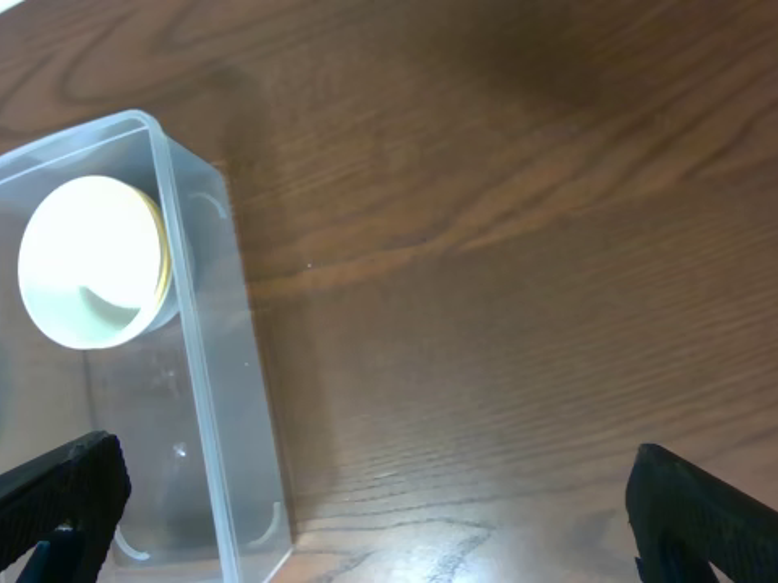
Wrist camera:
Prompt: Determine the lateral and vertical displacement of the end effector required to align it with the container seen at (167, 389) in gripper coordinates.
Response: Left: 15.9 centimetres, down: 16.9 centimetres

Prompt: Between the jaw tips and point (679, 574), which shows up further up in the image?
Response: The jaw tips

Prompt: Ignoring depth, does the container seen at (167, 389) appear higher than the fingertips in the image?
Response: Yes

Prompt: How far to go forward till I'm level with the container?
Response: Approx. 26.6 centimetres

